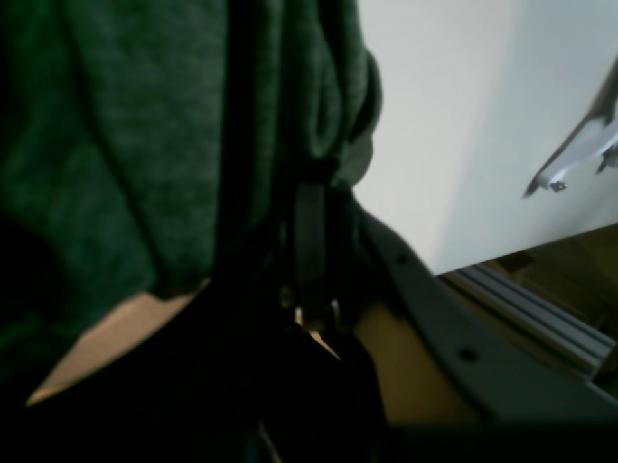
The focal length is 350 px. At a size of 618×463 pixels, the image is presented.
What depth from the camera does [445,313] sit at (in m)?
0.065

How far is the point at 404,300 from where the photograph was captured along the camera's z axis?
68 millimetres

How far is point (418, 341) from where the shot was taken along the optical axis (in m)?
0.060

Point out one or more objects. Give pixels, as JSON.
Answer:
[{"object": "cloth", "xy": [125, 142]}]

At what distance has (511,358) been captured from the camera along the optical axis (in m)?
0.056

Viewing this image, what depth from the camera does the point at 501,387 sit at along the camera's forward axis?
5.0cm

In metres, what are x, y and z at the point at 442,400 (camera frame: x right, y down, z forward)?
(0.021, 0.027, 0.054)

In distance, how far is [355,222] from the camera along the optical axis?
0.297ft

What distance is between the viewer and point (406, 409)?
0.068 meters

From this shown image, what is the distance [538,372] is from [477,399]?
0.014 m

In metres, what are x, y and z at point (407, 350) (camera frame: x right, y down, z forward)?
(0.019, 0.022, 0.065)

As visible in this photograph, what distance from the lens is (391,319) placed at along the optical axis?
72mm
